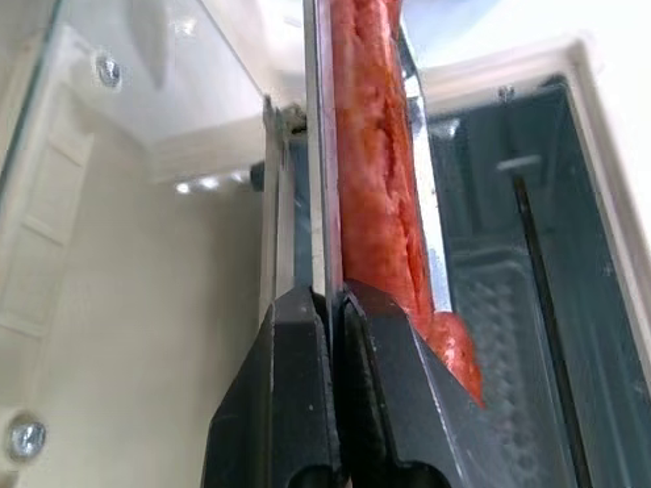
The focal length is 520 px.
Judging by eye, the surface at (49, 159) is 0.189 meters from the camera.
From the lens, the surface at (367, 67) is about 0.116 meters away.
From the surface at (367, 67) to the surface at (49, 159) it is 0.135 meters.
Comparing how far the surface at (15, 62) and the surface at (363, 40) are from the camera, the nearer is the surface at (363, 40).
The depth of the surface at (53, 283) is 0.177 meters.
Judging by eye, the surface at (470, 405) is 0.064 meters from the camera.
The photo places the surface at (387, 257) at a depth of 0.100 meters.
